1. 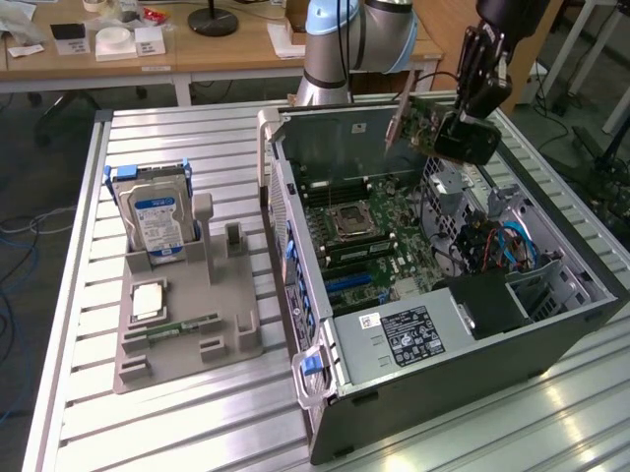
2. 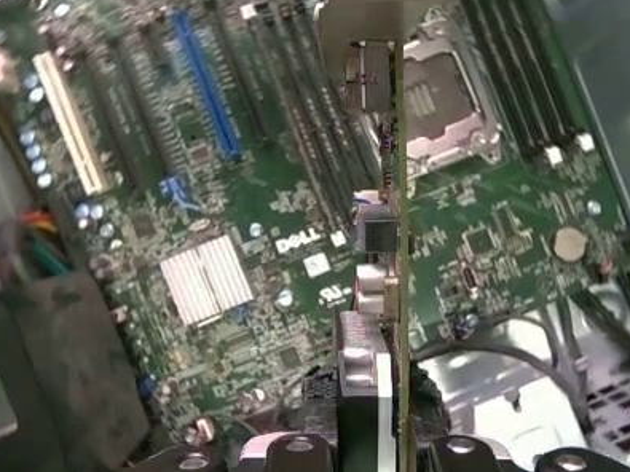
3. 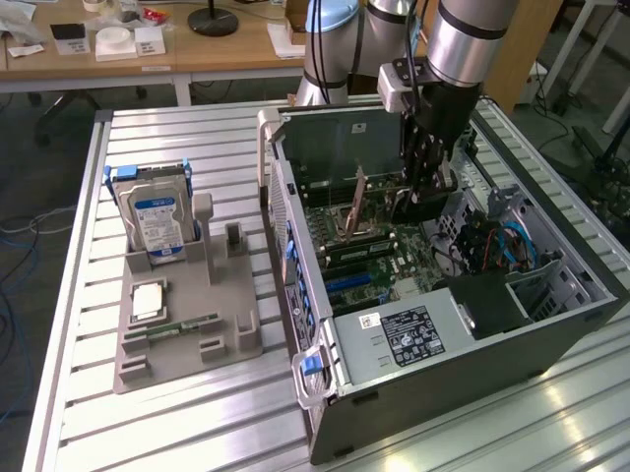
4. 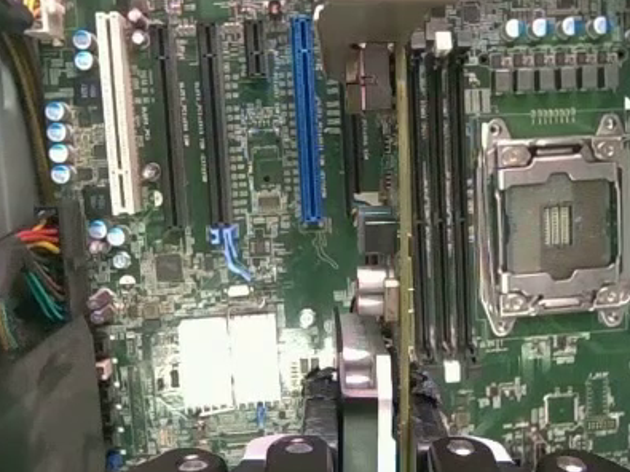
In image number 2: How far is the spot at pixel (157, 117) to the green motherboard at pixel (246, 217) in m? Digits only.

0.080

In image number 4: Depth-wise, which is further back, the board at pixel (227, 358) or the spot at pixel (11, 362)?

board at pixel (227, 358)

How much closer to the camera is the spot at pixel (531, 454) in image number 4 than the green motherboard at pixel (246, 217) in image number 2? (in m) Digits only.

0.066

